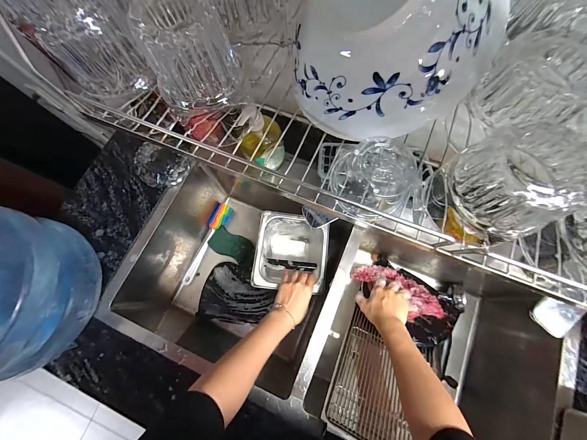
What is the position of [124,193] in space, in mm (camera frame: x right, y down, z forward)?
(-366, -56, 541)

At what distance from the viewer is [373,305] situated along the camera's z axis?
1.719 feet

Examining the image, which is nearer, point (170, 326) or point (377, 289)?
point (377, 289)

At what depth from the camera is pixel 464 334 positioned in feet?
2.125

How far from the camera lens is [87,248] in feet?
1.491

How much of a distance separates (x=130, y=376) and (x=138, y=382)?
19 millimetres

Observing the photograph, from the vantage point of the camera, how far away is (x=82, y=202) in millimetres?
538

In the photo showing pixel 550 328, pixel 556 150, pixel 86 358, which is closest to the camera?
pixel 556 150

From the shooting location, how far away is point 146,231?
0.518 m

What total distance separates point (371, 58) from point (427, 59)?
1.56 inches

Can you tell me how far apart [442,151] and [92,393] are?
64.7cm

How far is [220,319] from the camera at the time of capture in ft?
2.126

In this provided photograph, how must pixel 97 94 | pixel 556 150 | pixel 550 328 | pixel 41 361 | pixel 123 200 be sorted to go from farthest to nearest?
pixel 123 200, pixel 41 361, pixel 550 328, pixel 97 94, pixel 556 150

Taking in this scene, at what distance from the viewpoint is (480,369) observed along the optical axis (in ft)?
2.000

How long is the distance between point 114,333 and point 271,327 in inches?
11.66

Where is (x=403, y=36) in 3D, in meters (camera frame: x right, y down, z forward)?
(0.075, -0.126, 0.172)

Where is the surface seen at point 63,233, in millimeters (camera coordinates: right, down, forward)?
(-389, 23, 424)

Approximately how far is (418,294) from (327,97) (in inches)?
21.02

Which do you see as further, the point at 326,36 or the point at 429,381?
the point at 429,381

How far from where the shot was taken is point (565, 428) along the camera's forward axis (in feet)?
1.252

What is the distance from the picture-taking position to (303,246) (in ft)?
2.398

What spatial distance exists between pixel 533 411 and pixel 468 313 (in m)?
0.234

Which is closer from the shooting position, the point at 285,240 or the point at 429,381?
the point at 429,381
